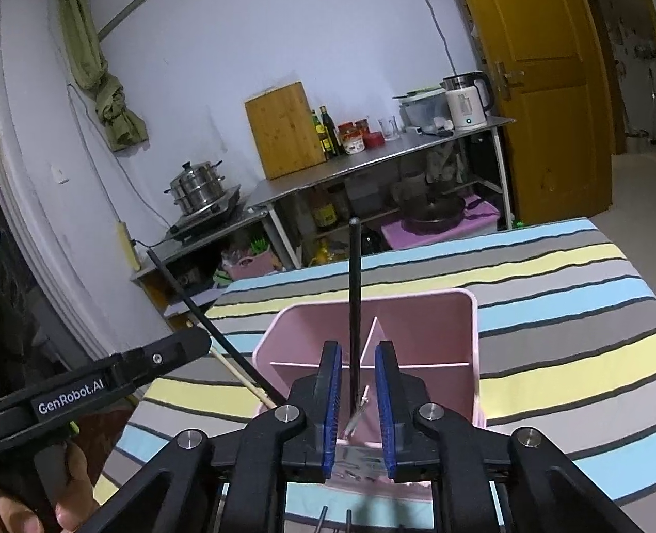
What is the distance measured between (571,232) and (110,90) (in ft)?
6.366

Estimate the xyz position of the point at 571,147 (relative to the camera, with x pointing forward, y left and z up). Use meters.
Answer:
(1.237, -1.275, 0.648)

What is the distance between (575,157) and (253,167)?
1.753 metres

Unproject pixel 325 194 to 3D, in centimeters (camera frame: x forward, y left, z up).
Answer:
(154.8, 1.5, 35.7)

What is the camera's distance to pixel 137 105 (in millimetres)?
1359

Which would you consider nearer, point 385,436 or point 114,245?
point 385,436

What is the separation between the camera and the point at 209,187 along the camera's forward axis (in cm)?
132.5

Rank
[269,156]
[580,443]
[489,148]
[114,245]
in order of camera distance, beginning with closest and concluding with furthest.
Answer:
[580,443] < [114,245] < [489,148] < [269,156]

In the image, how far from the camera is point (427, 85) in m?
1.415

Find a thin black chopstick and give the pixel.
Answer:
[354, 297]

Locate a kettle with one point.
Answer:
(466,103)

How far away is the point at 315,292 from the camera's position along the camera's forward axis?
0.537 metres

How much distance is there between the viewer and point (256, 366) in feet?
0.699

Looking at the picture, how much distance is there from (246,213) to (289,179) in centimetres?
26.7

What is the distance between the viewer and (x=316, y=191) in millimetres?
1505

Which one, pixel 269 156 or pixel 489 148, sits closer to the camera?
pixel 489 148

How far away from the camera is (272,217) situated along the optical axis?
124.7 centimetres

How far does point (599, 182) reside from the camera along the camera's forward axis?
52.69 inches

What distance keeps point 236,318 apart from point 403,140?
1.160 metres
